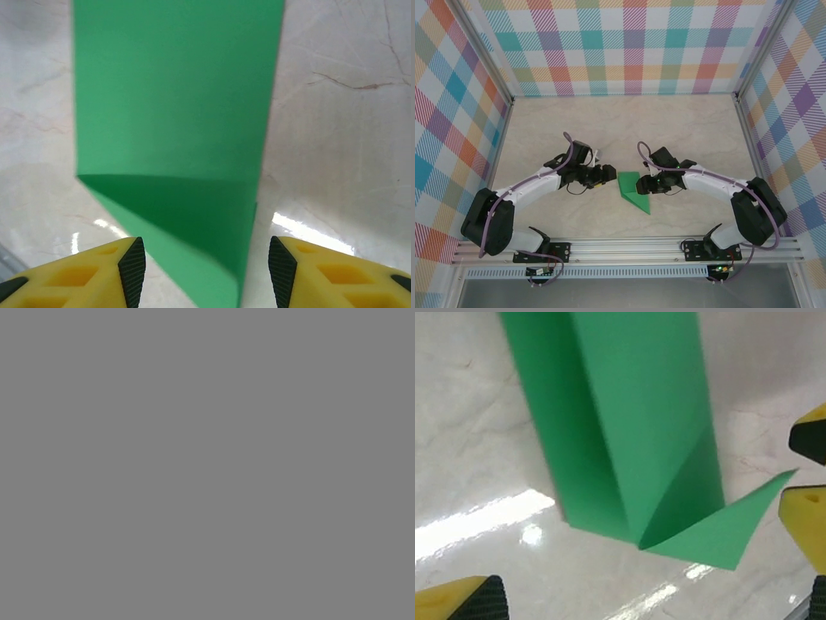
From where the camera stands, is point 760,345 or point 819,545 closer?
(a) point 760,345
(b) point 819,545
b
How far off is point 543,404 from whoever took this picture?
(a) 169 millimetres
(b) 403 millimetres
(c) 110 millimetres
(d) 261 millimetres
a
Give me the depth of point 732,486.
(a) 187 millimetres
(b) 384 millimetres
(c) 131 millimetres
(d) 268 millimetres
d
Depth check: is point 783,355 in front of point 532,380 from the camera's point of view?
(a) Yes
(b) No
b
